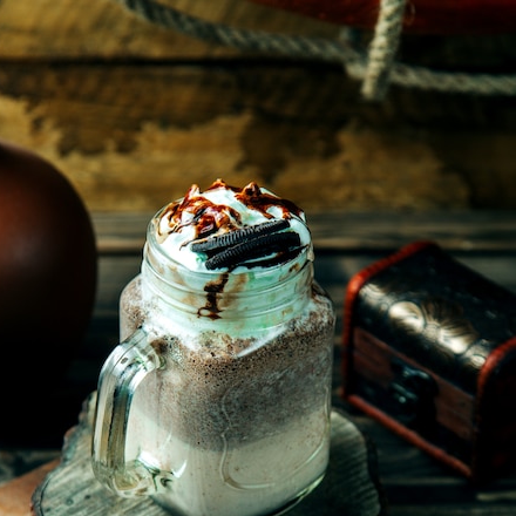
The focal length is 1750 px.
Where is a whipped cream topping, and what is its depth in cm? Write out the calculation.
Location: (232, 229)
Edge pixels: (156, 228), (309, 230)
Apparent span = √((309 − 156)² + (230 − 228)²) = 153 px
Physical span ≈ 6.7 cm
Distance from the camera = focal length × physical span ÷ apparent span = 1750 × 6.7 ÷ 153 = 76.6 cm
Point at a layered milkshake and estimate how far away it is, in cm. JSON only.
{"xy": [228, 359], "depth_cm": 76.9}
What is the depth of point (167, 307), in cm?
78.2
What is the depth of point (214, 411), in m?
0.782
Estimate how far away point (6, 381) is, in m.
0.944
